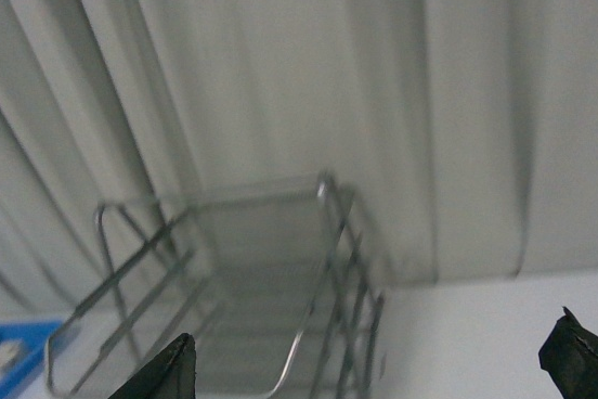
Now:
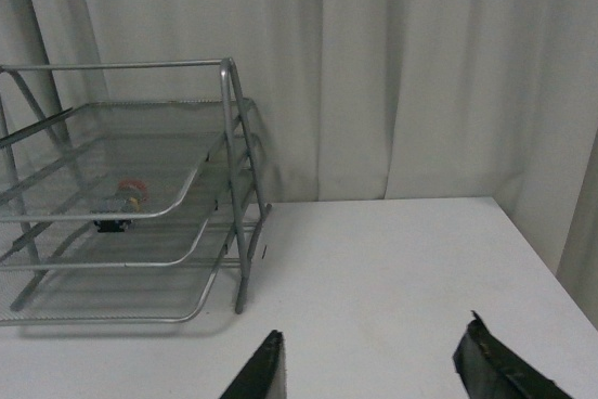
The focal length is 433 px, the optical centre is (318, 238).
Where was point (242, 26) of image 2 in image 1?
[334, 117]
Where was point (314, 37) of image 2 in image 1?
[418, 113]
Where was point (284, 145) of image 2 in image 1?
[393, 231]
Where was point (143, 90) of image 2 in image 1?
[237, 194]
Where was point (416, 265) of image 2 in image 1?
hidden
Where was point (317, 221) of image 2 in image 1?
[441, 316]
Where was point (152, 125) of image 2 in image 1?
[250, 227]
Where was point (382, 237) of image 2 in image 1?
[527, 339]
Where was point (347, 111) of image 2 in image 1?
[465, 188]
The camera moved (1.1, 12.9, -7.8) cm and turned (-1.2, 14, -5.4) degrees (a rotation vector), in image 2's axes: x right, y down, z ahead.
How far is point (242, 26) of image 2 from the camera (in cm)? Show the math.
Same point in image 1: (334, 117)
Lens distortion: small
Without the rotation = (334, 117) rotated by (1.2, -14, 5.4) degrees = (239, 102)
Parallax in y = 102 - 26 = 76 px
Pixels from centre = 102 - 238 = -136 px
Depth = (focal length × move down - pixels from centre × move ahead) / parallax = (433 × 12.9 - (-136) × (-7.8)) / 76 = (5585.7 - 1060.8) / 76 = 4524.9 / 76 = 59.5 cm
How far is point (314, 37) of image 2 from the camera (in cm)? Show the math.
Same point in image 1: (418, 113)
Lens distortion: small
Without the rotation = (418, 113) rotated by (1.2, -14, 5.4) degrees = (322, 112)
Parallax in y = 112 - 37 = 75 px
Pixels from centre = 112 - 238 = -126 px
Depth = (focal length × move down - pixels from centre × move ahead) / parallax = (433 × 12.9 - (-126) × (-7.8)) / 75 = (5585.7 - 982.8) / 75 = 4602.9 / 75 = 61.4 cm
